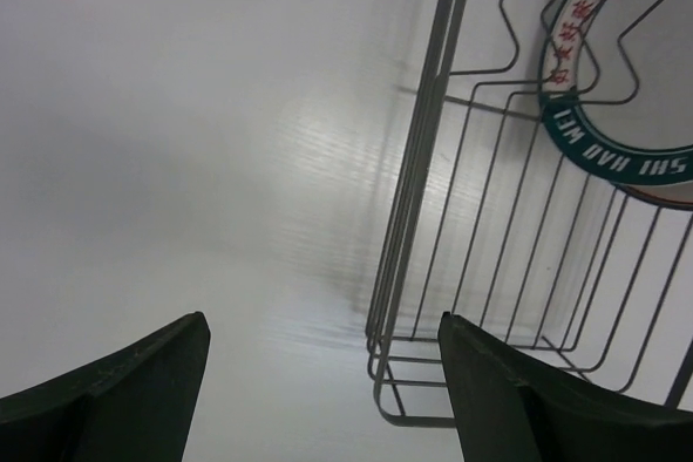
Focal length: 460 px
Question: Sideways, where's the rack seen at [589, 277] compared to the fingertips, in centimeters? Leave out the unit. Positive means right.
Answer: 23.9

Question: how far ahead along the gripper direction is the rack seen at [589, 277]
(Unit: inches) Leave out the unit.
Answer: 7.2

